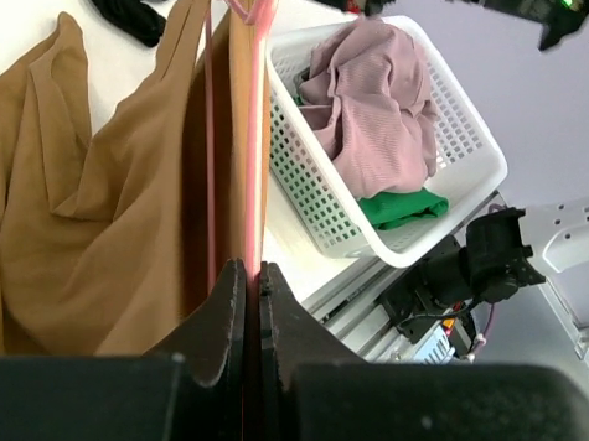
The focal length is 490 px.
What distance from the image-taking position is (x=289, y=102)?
45.4 centimetres

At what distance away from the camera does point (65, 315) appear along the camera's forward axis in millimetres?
336

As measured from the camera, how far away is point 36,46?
0.421 m

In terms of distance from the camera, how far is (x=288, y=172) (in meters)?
0.515

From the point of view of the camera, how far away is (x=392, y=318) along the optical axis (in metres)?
0.582

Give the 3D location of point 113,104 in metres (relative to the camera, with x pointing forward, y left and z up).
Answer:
(0.458, 0.177, 0.114)

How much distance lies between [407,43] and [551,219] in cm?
24.5

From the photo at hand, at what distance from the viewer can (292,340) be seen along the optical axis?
85 millimetres

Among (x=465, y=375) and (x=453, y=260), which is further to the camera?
(x=453, y=260)

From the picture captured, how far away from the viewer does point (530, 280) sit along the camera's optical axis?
20.94 inches

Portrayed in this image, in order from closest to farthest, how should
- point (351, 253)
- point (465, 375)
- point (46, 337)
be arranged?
point (465, 375) → point (46, 337) → point (351, 253)

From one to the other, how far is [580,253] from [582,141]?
0.348 meters

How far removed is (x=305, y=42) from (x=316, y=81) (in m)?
0.047

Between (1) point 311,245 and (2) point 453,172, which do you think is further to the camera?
(2) point 453,172

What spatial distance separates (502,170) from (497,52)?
9.45 inches

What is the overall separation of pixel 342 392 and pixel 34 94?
0.436m

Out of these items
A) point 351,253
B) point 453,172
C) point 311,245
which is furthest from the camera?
point 453,172

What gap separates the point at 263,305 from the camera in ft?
0.340

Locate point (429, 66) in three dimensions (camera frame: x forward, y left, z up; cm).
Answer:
(69.5, -19.2, 22.1)

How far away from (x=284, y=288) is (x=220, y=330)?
0.099ft

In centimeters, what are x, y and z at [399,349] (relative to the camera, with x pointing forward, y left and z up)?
(56.7, -12.0, -14.8)

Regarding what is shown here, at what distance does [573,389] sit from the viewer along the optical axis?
0.114 ft

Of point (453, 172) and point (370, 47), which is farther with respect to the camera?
point (453, 172)
